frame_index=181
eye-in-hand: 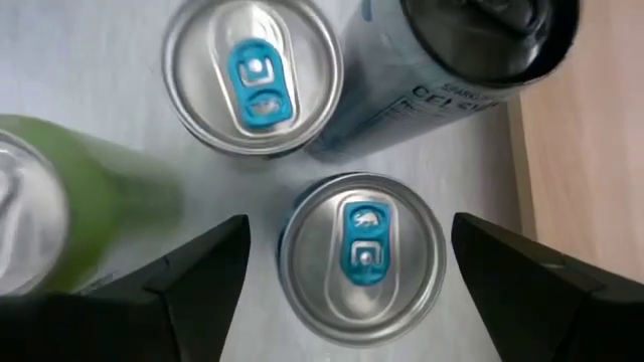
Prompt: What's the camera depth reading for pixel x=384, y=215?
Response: About 4.2 inches

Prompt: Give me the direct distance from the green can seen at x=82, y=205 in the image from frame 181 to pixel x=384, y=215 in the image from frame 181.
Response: About 3.8 inches

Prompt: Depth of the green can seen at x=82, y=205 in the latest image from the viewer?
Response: About 4.1 inches

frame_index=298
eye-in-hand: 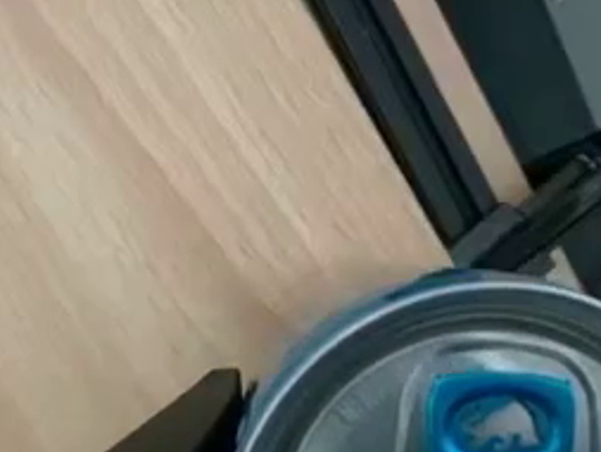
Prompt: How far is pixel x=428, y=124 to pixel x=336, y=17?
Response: About 1.6 inches

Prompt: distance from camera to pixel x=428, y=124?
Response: About 8.9 inches

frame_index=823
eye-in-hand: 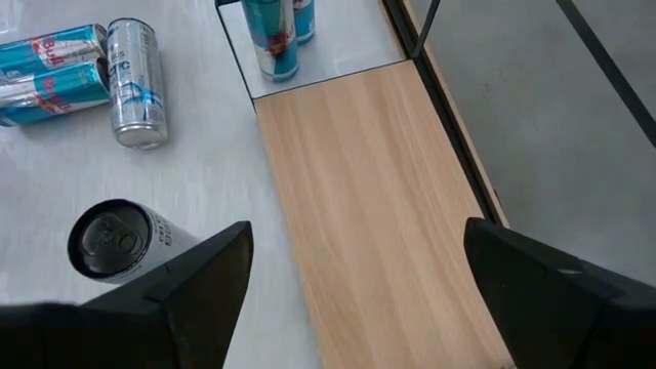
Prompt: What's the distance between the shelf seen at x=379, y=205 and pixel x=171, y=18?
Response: About 16.2 inches

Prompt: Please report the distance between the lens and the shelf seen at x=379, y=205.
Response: About 13.5 inches

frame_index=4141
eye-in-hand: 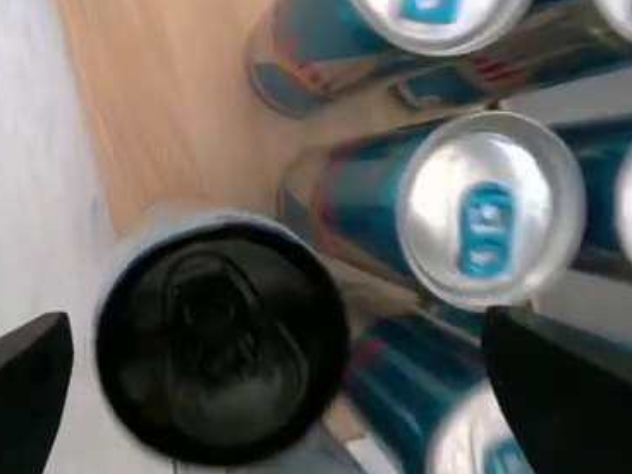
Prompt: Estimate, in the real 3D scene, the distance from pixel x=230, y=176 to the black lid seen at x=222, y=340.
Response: About 6.2 inches

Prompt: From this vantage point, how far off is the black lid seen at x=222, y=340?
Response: About 4.7 inches

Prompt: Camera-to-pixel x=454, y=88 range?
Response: About 9.4 inches

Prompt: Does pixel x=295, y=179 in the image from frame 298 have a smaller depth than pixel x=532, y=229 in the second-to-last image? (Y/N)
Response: Y

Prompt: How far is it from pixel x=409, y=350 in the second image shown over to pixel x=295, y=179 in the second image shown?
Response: About 5.1 inches

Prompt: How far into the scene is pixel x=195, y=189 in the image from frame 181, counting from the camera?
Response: About 8.6 inches

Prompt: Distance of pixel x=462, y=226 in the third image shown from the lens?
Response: About 13.2 inches

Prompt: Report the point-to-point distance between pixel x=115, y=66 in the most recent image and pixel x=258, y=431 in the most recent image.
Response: About 7.5 inches

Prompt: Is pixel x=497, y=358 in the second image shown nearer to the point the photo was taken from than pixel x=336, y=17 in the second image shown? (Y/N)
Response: Y

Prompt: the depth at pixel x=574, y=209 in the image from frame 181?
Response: About 8.6 inches

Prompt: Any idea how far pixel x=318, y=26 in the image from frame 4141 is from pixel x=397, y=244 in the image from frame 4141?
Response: About 2.7 inches

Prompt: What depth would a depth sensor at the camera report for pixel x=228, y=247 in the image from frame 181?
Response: About 3.4 inches

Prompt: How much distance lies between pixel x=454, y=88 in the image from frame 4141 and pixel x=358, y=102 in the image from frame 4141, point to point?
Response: About 2.2 inches

